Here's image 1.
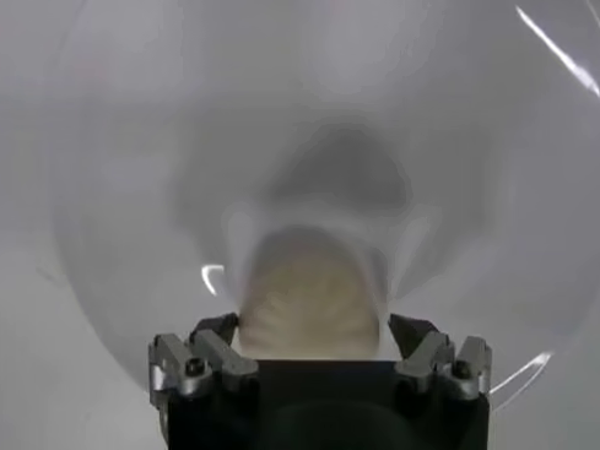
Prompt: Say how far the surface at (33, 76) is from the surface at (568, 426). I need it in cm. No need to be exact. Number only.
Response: 39

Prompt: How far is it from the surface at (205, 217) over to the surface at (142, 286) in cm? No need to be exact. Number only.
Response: 6

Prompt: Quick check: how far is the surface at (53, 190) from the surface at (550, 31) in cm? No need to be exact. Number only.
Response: 30

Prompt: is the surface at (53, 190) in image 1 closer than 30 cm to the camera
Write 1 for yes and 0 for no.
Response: 1

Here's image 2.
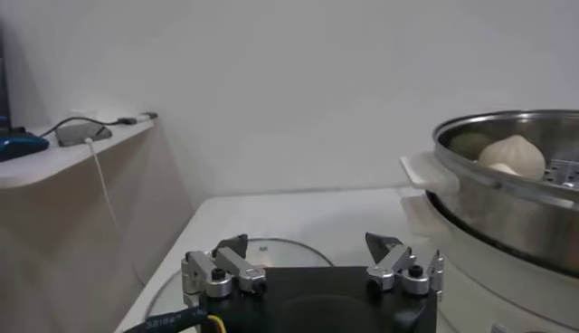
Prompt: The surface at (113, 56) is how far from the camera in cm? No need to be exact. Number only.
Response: 65

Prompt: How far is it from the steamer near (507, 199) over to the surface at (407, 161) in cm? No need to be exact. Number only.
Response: 12

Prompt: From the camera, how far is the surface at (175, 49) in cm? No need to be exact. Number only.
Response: 64

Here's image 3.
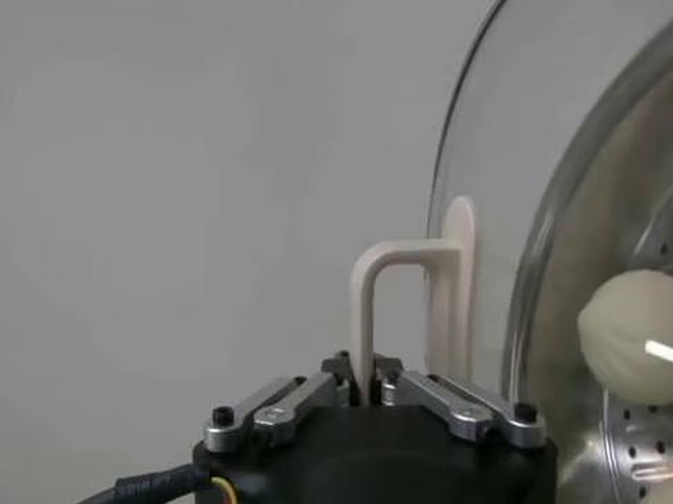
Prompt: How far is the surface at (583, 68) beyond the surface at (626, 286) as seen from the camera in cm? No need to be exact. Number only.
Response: 23

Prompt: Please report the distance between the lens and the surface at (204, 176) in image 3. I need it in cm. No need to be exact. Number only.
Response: 53

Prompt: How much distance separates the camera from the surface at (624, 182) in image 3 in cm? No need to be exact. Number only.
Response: 28

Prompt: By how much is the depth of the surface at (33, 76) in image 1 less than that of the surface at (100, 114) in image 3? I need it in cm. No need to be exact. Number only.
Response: 30

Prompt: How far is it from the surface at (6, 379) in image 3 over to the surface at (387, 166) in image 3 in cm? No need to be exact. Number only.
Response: 57

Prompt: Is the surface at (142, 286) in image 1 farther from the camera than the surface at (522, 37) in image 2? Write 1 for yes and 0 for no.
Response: 0

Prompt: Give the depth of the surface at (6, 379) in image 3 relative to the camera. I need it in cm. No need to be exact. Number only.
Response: 59

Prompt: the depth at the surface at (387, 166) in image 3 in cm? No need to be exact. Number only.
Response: 53

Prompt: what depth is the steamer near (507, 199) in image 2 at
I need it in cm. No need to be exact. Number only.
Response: 25

